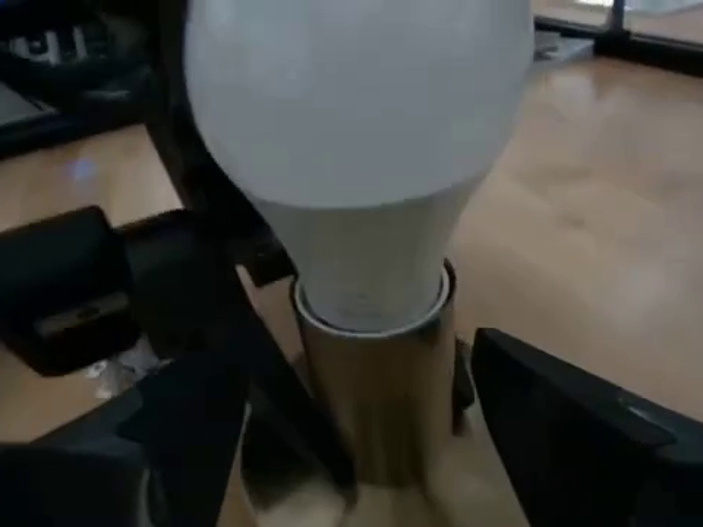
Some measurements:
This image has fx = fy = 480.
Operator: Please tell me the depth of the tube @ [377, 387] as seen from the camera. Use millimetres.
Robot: about 120 millimetres
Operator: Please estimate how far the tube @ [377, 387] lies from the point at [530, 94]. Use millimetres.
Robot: about 378 millimetres
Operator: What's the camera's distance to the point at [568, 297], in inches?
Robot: about 8.5 inches
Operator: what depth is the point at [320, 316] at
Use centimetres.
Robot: about 11.6 centimetres
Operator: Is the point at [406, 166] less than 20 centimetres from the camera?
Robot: yes
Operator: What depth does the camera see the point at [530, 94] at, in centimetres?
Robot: about 42.1 centimetres
